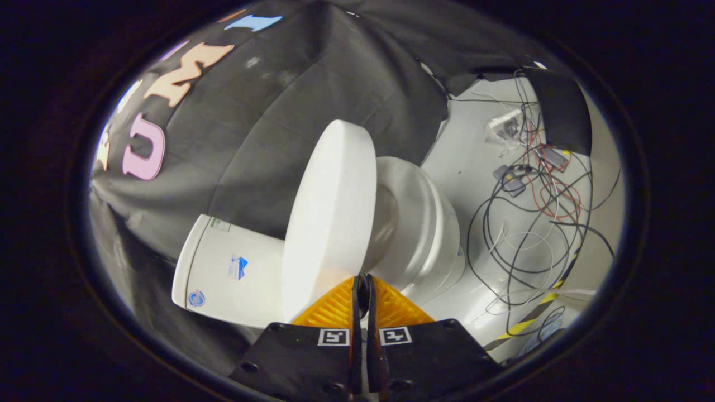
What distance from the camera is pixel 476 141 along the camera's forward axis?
0.59m

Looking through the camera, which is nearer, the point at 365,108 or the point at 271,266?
the point at 271,266

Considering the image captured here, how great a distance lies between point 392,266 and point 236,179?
0.63 meters

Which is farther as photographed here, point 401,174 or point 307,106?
point 307,106

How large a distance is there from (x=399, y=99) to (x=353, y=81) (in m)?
0.21

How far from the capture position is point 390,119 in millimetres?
663

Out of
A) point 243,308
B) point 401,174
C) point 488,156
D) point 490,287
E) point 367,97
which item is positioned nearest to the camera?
point 401,174

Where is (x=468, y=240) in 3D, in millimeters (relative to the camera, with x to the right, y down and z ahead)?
(325, 112, 485)

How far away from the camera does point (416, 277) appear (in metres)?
0.20

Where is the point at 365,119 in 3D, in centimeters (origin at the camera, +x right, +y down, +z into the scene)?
(1.2, -39.8, 63.5)

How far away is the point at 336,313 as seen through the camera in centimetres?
8.6

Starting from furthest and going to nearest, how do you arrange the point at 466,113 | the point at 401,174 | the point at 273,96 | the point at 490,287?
the point at 466,113
the point at 273,96
the point at 490,287
the point at 401,174

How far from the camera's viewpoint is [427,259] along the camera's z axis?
0.20m

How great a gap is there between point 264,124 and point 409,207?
59.0 cm

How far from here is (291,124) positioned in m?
0.55

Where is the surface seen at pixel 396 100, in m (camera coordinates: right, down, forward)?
(0.146, -0.518, 0.629)

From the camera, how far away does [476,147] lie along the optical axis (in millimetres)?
585

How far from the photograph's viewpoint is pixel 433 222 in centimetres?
20.4

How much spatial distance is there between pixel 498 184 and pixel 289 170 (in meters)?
0.73

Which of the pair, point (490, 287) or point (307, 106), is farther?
point (307, 106)

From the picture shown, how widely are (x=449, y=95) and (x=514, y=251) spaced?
98.4 cm

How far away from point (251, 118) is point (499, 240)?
35.80 inches

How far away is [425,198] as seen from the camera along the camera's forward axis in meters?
0.22
